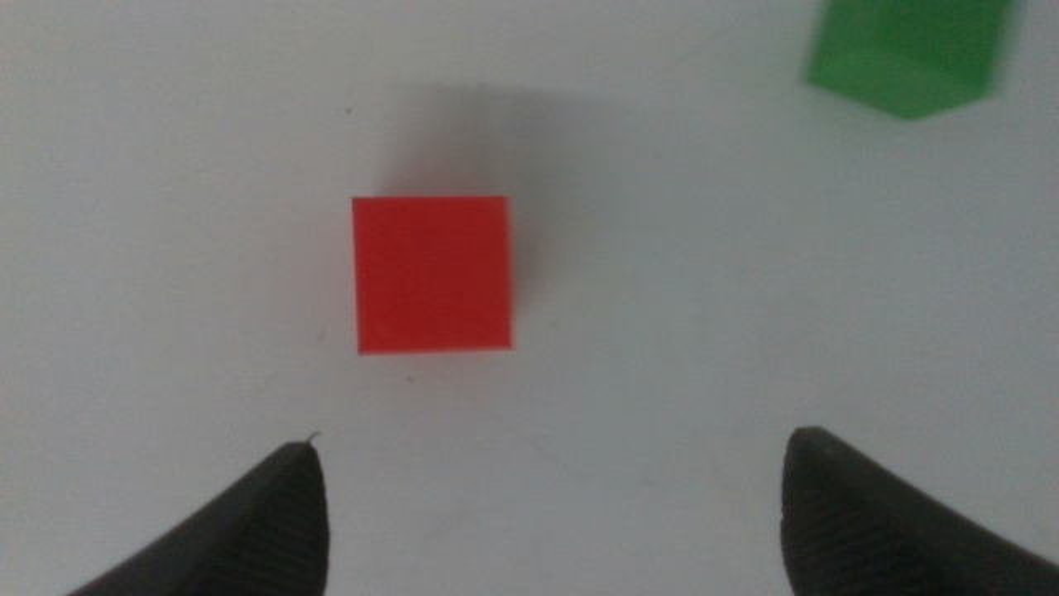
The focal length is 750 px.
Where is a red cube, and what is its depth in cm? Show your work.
Pixel: (432, 272)
Edges: (354, 276), (511, 271)
Size in the image = sqrt((511 - 354)^2 + (276 - 271)^2) = 157 px
Real size ≈ 5.0 cm
Distance = focal length * real size / size in the image = 750 * 5.0 / 157 = 23.9 cm
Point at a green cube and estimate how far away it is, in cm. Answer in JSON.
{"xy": [910, 48], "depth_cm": 26.1}
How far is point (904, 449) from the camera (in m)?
0.316
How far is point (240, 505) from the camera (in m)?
0.092
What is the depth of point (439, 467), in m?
0.292
